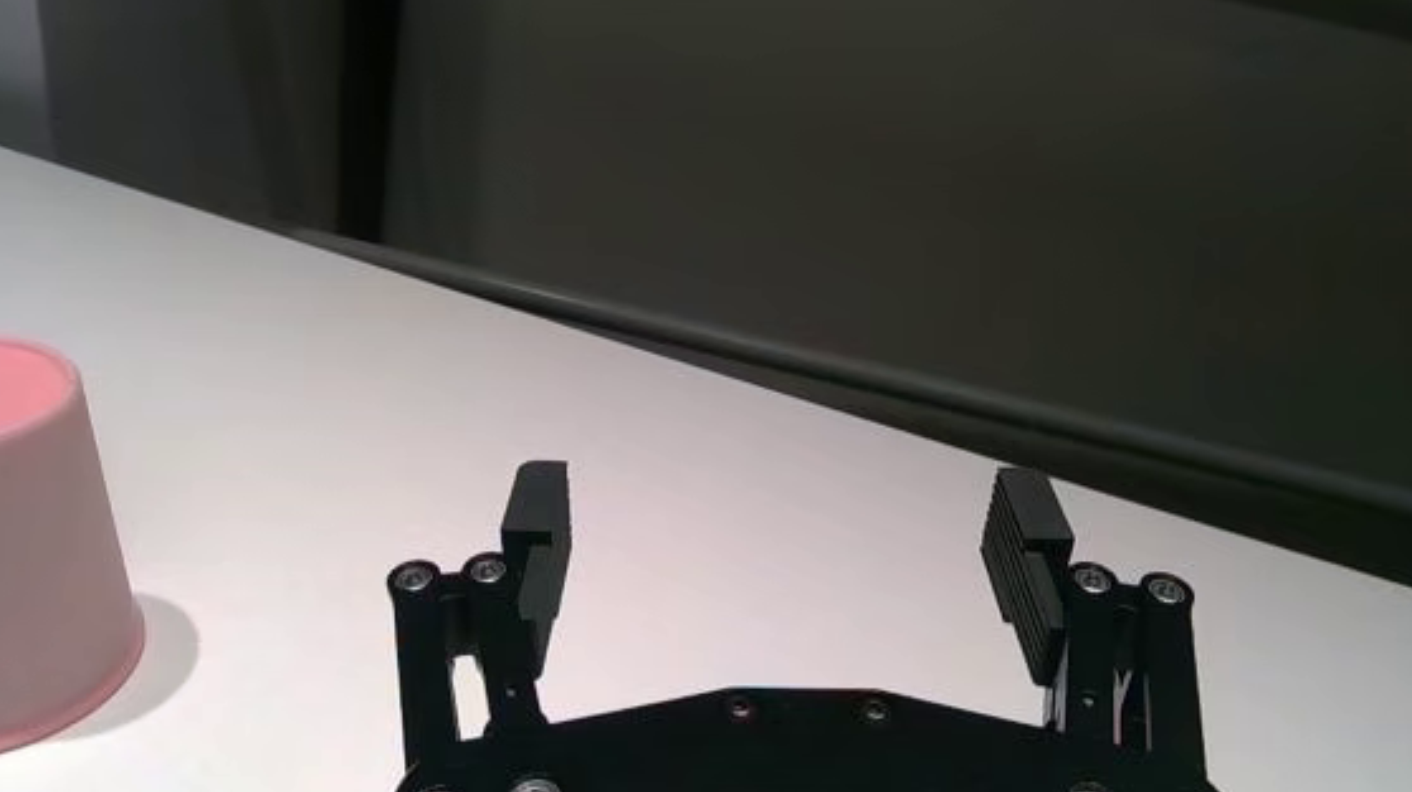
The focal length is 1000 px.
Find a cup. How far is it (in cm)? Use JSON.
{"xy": [1, 540], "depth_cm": 21.8}
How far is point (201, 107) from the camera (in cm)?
74.5
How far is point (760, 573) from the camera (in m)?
0.356
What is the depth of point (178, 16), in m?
0.690
